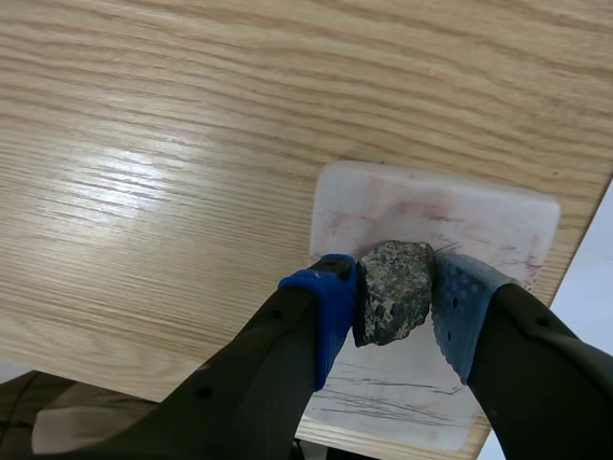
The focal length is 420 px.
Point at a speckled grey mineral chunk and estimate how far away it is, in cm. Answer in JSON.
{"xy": [395, 274], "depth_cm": 12.1}
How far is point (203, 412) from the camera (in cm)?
7.3
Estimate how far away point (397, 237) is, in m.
0.112
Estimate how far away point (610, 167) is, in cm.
10.0
